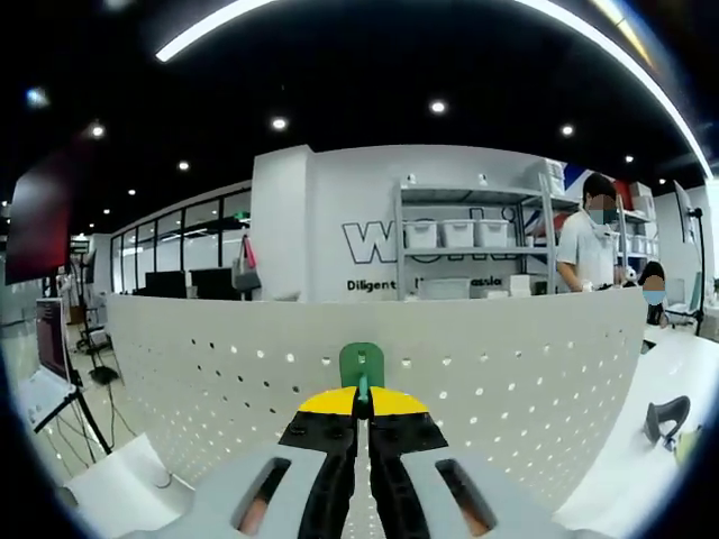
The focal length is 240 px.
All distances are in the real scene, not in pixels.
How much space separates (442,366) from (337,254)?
251.7 centimetres

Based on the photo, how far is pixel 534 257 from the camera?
7.384ft

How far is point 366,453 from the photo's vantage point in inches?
5.91

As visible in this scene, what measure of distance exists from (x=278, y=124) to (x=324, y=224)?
1.24m

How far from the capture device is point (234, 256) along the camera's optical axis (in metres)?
3.26

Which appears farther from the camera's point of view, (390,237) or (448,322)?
(390,237)

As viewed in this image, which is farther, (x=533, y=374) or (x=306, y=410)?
(x=533, y=374)

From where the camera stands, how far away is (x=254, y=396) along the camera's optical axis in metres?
0.16

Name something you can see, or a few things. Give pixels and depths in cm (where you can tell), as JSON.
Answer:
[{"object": "standing person", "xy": [590, 253]}, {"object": "white pegboard", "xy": [451, 382], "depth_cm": 13.7}, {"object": "green hook", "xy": [362, 365], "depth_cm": 12.7}]

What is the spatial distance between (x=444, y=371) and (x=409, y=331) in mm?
36

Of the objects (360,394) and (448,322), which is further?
(448,322)

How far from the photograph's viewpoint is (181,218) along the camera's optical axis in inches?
134.70

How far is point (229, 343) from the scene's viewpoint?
159 millimetres

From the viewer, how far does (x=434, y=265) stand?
2.45 meters

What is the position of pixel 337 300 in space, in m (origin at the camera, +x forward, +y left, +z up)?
(2.636, 0.285, -0.254)

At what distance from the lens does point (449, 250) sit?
189.0 cm

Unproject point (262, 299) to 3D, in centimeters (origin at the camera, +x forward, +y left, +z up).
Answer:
(246.8, 112.0, -24.0)

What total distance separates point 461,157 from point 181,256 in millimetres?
4758
